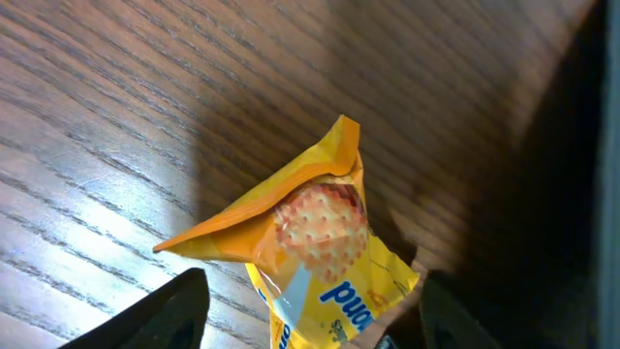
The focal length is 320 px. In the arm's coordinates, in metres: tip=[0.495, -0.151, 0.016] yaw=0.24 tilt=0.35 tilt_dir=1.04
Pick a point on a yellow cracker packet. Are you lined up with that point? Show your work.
Yellow cracker packet: at (330, 277)
Spot straight below the gripper: (309, 286)
Gap right in the image ≈ 0.002 m
Gap up in the image ≈ 0.010 m
Image right, in the arm's axes = (cos(yaw), sin(yaw)) = (cos(0.24), sin(0.24)) = (0.971, 0.238)
Image up, in the arm's axes = (-sin(yaw), cos(yaw)) = (-0.238, 0.971)
Move = gap right × image right + gap up × image up = 0.002 × (0.971, 0.238) + 0.010 × (-0.238, 0.971) = (0.000, 0.010) m
New position = tip + move = (0.495, -0.151) + (0.000, 0.010) = (0.495, -0.141) m
Distance to move = √(0.000² + 0.010²) = 0.010 m
Lined up (within 0.02 m)? 0.010 < 0.02, so yes
